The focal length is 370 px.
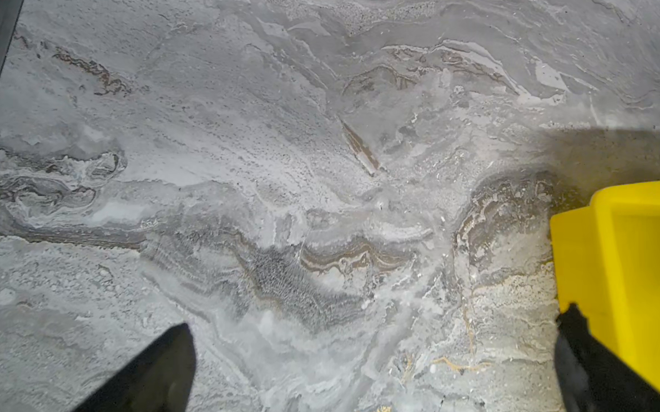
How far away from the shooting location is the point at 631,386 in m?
0.071

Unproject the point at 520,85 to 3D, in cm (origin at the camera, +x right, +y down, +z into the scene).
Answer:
(17.3, -10.2, 30.6)

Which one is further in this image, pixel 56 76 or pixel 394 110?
pixel 56 76

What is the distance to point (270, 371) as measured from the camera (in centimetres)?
29.5

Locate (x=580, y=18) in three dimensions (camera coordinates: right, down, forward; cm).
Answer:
(24.3, -16.9, 31.0)

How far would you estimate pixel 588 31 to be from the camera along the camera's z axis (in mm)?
308

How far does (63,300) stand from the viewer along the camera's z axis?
12.35 inches

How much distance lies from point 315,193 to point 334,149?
3.8cm

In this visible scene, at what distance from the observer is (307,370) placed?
29.3 cm

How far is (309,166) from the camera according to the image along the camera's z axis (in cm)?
31.1

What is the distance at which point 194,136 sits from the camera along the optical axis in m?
0.321

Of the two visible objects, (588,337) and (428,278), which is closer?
(588,337)

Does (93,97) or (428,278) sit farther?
(93,97)

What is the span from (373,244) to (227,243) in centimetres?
11.3

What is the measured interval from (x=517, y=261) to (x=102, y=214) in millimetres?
326

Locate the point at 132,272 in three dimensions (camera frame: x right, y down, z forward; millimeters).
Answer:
(-144, 43, 312)

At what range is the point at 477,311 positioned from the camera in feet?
0.945

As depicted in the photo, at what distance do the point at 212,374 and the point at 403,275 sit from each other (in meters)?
0.150

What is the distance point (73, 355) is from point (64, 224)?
0.089 meters

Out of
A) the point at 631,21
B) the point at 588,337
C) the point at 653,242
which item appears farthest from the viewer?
the point at 631,21

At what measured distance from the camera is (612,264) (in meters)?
0.214

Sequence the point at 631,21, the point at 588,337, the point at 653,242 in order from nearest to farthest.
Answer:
the point at 588,337 → the point at 653,242 → the point at 631,21

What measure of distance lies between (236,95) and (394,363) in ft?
0.773
